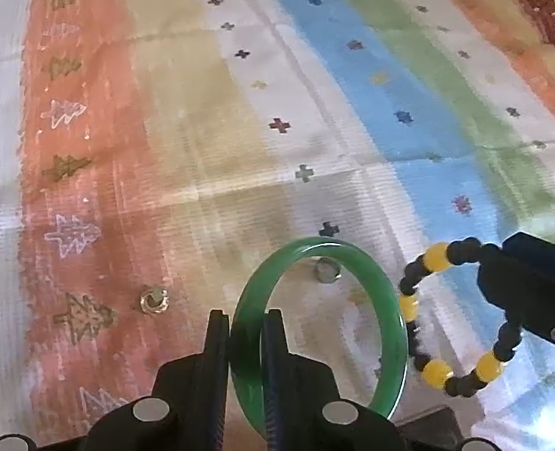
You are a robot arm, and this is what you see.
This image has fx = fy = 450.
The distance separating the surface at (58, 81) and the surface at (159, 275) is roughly 0.236 meters.
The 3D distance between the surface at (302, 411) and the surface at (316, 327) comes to 0.231 meters.
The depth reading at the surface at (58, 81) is 0.393 meters.
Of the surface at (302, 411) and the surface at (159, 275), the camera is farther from the surface at (159, 275).
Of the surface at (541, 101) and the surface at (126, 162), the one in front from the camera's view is the surface at (126, 162).
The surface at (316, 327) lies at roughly 0.310 meters from the camera.
